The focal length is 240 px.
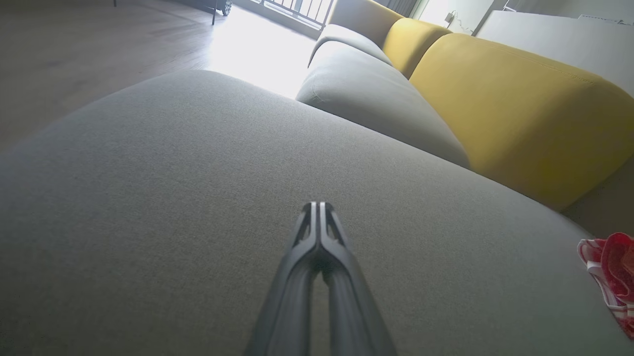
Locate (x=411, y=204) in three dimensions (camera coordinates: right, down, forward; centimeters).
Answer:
(12.2, 2.1, 31.2)

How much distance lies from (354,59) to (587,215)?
1.015 m

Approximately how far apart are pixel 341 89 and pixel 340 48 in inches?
27.23

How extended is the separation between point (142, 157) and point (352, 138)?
297 mm

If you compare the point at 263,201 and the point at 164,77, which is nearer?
the point at 263,201

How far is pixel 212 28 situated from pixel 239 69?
80.1 cm

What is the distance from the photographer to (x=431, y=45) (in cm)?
153.8

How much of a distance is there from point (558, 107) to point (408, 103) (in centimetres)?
40.0

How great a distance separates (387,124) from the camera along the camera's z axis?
2.219ft

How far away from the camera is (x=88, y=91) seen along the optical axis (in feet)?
2.806

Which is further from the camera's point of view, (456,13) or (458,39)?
(456,13)

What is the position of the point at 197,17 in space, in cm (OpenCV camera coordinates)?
(-103.7, -149.1, 203.8)

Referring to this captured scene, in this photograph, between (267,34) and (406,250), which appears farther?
(267,34)

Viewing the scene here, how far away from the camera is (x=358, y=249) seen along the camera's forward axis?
0.232 meters

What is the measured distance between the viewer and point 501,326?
0.754 ft

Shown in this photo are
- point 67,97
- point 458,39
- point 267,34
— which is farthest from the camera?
point 267,34

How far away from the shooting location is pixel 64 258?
0.148 meters

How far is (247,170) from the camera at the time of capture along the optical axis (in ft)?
0.836

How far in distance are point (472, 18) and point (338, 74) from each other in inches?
61.99

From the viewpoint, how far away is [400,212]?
292 mm

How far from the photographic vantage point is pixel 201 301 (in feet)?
0.529

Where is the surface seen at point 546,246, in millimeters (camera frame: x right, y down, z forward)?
(362, 93, 368)

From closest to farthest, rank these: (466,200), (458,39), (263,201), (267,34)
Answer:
(263,201), (466,200), (458,39), (267,34)
